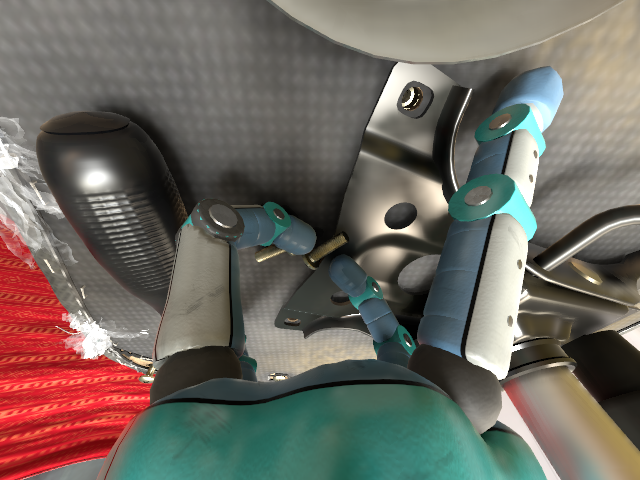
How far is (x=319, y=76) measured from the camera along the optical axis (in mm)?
79

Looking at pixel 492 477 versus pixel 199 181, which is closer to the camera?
pixel 492 477

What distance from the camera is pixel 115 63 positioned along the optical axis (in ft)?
0.24

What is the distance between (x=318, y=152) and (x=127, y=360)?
23.9cm

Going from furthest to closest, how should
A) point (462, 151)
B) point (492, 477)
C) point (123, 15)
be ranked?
point (462, 151) → point (123, 15) → point (492, 477)

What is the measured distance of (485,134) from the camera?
0.224ft

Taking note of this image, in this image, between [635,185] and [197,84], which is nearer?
[197,84]

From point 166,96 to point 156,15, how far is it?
0.069 ft

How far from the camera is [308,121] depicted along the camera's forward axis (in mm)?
87

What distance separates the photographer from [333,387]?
3.0 centimetres

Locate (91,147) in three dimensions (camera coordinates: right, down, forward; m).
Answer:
(-0.063, -0.026, 0.064)

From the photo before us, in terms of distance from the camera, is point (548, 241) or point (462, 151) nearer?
point (462, 151)

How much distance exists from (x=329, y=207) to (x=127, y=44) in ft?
0.29

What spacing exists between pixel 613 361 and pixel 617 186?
10.5 cm

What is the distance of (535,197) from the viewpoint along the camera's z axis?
4.50 inches

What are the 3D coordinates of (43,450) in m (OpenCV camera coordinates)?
(-0.573, 0.436, 0.477)

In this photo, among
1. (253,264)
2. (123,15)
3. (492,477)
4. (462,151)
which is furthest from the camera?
(253,264)

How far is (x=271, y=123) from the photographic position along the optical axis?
8.7cm

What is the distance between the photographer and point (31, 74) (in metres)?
0.07

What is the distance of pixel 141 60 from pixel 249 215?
59 millimetres

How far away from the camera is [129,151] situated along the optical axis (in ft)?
0.23

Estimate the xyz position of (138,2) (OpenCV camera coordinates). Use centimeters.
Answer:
(-5.2, -6.7, 6.5)

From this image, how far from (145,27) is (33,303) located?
0.95m
